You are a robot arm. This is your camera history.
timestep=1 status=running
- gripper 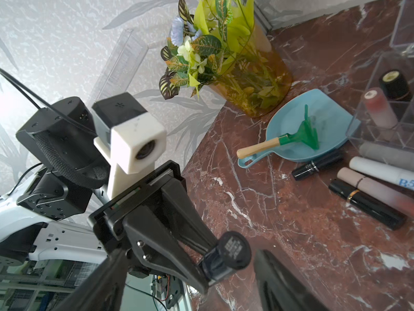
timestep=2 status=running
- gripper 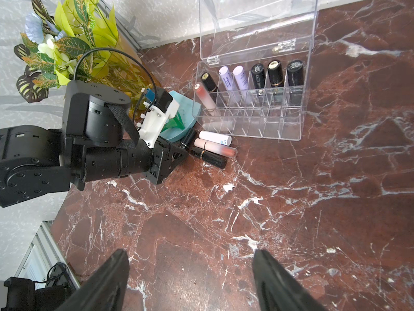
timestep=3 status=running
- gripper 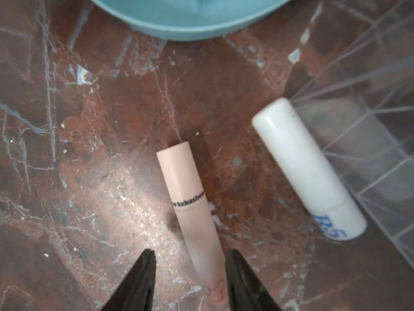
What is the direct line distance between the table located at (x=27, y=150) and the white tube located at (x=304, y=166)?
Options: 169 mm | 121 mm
169 mm
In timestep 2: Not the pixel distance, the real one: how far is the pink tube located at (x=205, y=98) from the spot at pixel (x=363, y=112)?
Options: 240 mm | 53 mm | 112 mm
240 mm
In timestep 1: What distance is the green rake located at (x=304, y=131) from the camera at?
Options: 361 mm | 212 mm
361 mm
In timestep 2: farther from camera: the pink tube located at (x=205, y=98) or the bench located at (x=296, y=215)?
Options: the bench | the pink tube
the pink tube
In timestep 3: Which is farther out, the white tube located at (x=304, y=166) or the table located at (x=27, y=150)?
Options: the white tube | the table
the table
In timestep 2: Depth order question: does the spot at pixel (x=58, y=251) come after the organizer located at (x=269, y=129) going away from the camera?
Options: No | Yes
Yes
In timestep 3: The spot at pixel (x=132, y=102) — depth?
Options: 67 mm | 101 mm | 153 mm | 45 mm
101 mm
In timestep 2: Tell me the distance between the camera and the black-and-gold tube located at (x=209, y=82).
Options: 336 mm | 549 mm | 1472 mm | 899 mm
336 mm
